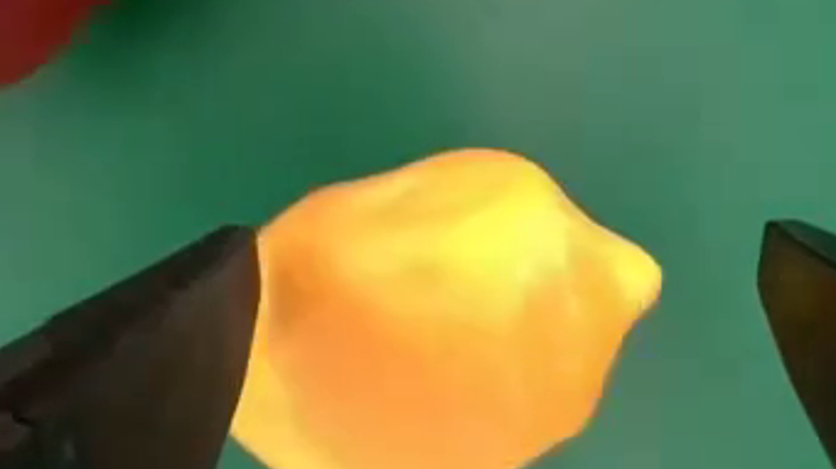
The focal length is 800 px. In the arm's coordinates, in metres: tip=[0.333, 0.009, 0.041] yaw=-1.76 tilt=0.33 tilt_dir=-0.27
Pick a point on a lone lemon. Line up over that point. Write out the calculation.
Lone lemon: at (431, 322)
Where the gripper would land: (487, 251)
Error right in the image ≈ -0.008 m
Error up in the image ≈ -0.011 m
Image right, in the arm's axes = (cos(yaw), sin(yaw)) = (cos(-1.76), sin(-1.76)) = (-0.188, -0.982)
Image up, in the arm's axes = (-sin(yaw), cos(yaw)) = (0.982, -0.188)
Move = error right * image right + error up * image up = -0.008 * (-0.188, -0.982) + (-0.011) * (0.982, -0.188) = (-0.009, 0.010) m
Target = tip + move = (0.333, 0.009) + (-0.009, 0.010) = (0.324, 0.019) m
Distance to move = sqrt((-0.009)^2 + 0.010^2) = 0.013 m
Lined up already (within 0.02 m)? 0.013 < 0.02, so yes
